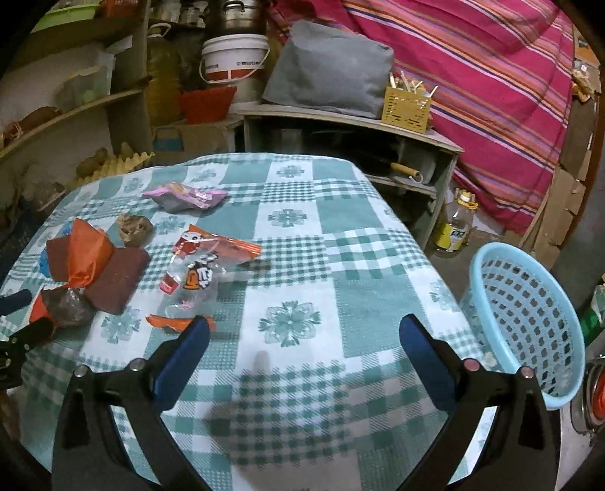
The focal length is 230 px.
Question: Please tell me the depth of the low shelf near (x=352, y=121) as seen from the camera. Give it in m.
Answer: 0.640

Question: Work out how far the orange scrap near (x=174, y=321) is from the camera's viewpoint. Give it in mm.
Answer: 155

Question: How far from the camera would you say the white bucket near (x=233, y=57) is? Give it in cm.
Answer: 67.5

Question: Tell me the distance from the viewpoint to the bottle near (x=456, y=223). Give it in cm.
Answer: 93.7

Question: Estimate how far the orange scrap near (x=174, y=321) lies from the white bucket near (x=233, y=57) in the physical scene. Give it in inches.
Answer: 39.3

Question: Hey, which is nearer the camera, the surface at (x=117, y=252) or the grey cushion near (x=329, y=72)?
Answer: surface at (x=117, y=252)

